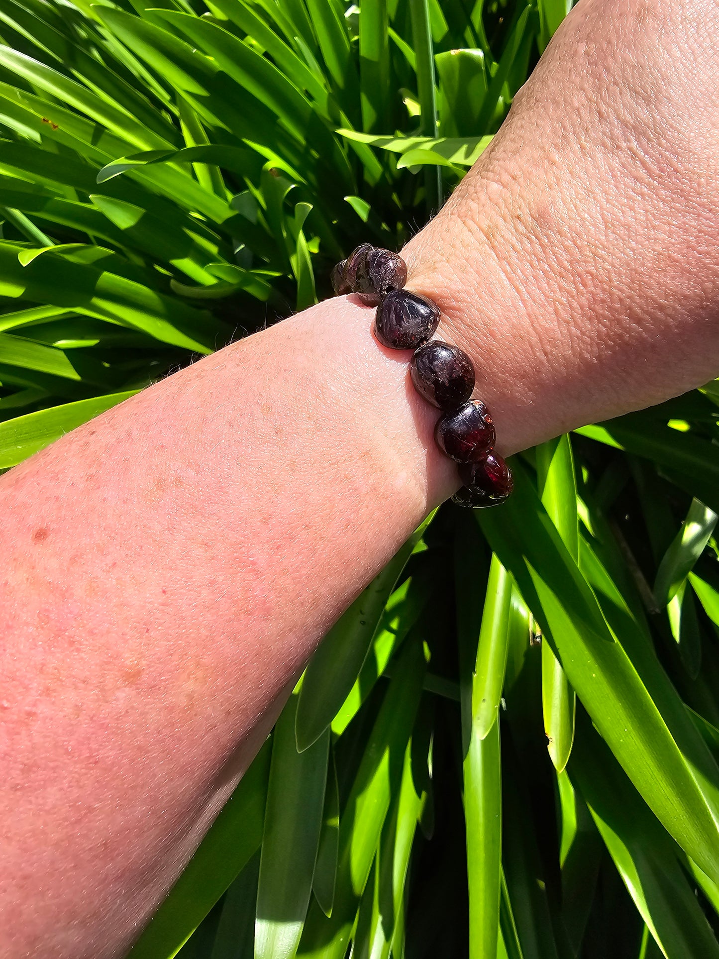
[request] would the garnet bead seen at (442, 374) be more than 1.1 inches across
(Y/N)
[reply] N
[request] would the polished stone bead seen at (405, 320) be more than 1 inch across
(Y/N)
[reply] N
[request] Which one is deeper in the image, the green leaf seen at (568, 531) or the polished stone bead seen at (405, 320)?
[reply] the green leaf
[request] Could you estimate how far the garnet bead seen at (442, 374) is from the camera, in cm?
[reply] 15.2 centimeters
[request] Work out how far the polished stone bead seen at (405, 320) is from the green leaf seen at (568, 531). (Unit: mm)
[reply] 97 millimeters
